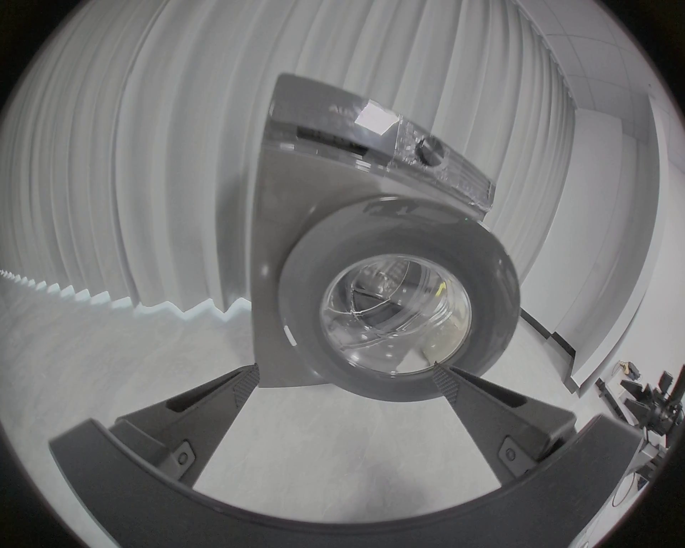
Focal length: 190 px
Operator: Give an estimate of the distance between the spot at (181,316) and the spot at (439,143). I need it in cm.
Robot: Roughly 114.4 centimetres
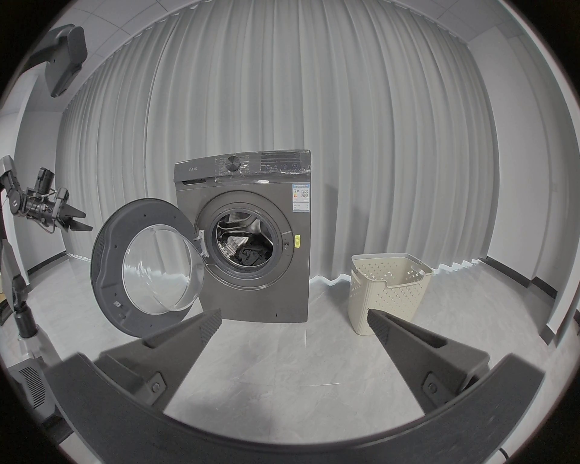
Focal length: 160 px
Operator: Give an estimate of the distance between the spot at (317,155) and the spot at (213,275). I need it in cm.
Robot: Roughly 91.5 centimetres
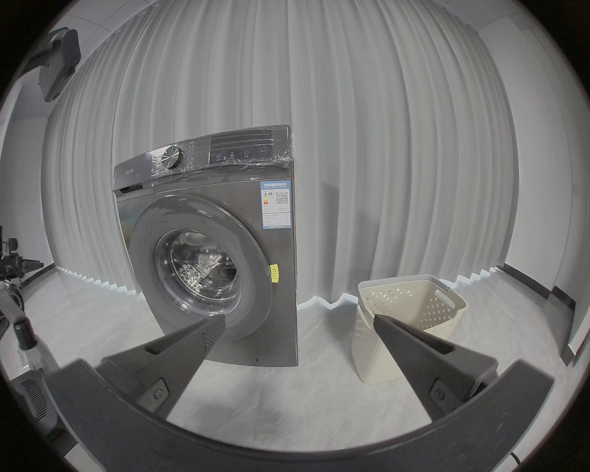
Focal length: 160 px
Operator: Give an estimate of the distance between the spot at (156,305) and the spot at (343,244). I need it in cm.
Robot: Roughly 90.6 centimetres
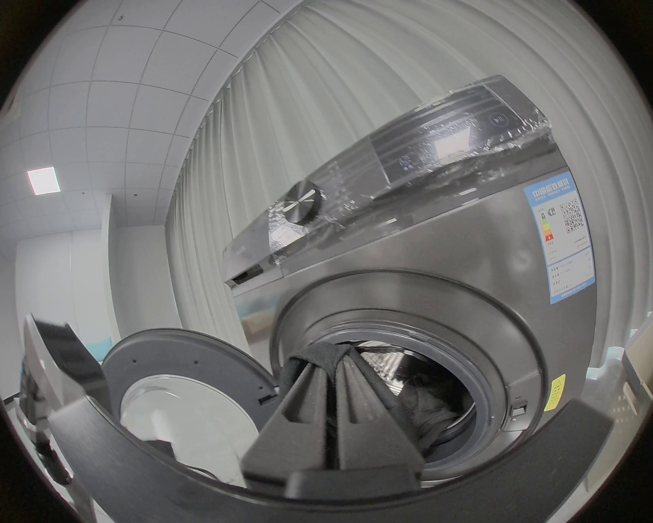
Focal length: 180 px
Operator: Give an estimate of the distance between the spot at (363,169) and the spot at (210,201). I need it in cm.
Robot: Roughly 157.3 centimetres
